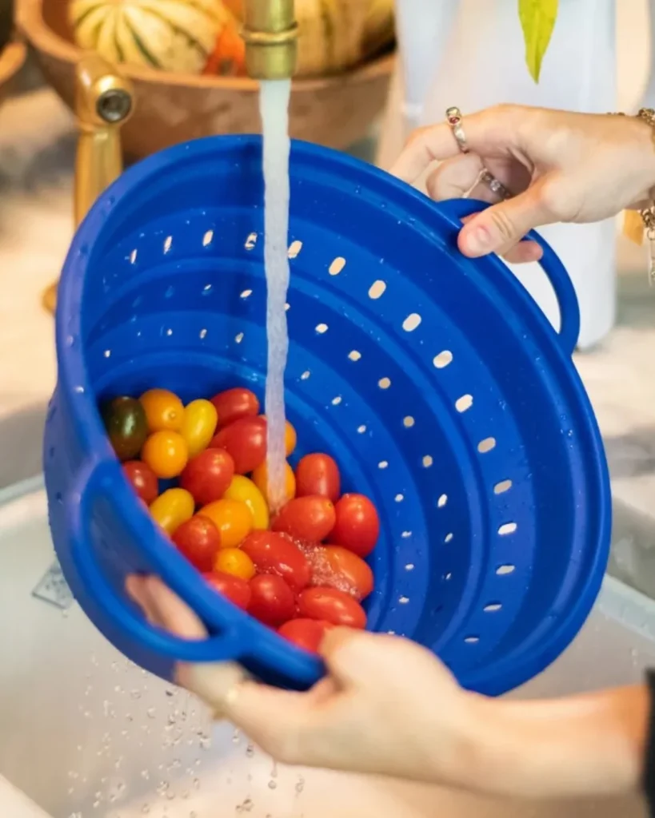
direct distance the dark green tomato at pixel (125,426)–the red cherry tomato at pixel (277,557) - 3 inches
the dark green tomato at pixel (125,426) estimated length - 1 inch
